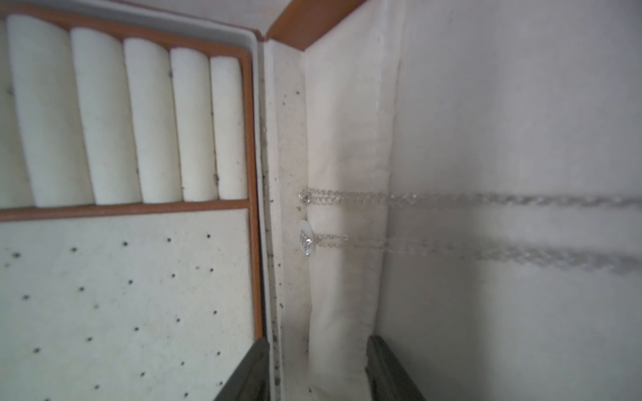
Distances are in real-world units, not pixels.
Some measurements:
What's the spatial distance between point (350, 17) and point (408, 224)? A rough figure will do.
0.08 metres.

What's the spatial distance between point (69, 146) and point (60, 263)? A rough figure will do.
0.04 metres.

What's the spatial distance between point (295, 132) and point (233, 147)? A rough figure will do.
0.03 metres.

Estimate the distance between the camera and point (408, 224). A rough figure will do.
0.08 metres.

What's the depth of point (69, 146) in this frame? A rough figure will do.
0.08 metres.

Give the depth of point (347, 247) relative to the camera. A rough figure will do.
0.10 metres.

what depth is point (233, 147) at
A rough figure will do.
0.10 metres.

